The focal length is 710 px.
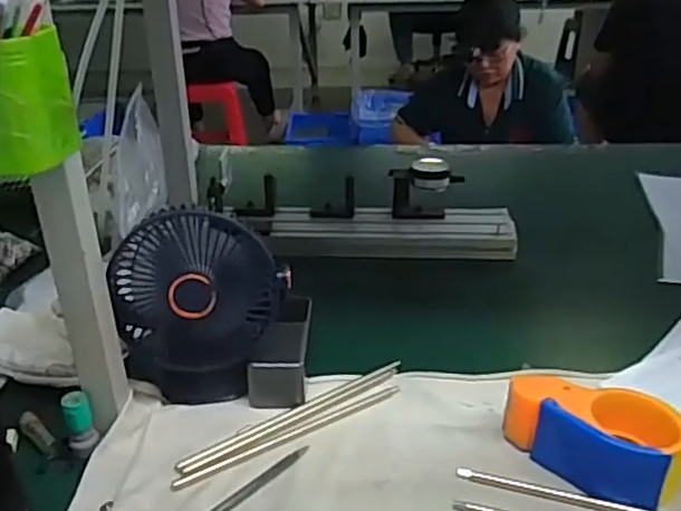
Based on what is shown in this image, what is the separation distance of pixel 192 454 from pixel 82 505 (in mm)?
96

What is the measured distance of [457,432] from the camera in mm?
636

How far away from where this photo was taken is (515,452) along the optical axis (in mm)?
608

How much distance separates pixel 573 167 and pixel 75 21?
0.820m

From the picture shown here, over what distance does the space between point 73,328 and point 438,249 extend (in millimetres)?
512

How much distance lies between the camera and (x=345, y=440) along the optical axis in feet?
2.053

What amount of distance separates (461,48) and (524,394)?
1.736 metres

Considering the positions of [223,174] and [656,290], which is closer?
[656,290]

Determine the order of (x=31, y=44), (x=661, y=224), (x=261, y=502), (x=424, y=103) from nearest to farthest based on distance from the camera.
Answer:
(x=31, y=44)
(x=261, y=502)
(x=661, y=224)
(x=424, y=103)

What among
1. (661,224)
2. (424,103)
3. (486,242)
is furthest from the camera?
(424,103)

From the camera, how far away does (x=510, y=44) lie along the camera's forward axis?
2.106 metres

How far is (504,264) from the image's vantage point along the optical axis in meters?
0.932

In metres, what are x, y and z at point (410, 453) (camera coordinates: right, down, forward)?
(0.060, 0.170, 0.610)

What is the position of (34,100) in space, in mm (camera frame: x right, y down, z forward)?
(-186, -94, 431)

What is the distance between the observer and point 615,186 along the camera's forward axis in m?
1.158

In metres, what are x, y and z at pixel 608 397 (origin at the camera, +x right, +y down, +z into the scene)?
(0.221, 0.117, 0.585)

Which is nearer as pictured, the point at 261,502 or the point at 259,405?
the point at 261,502

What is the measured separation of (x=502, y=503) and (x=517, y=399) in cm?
9.0

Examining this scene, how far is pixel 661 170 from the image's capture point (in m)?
1.241

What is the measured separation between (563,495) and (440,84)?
1.855 m

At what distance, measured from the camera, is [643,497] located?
554 millimetres

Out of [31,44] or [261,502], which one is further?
[261,502]

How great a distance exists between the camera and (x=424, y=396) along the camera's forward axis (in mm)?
683
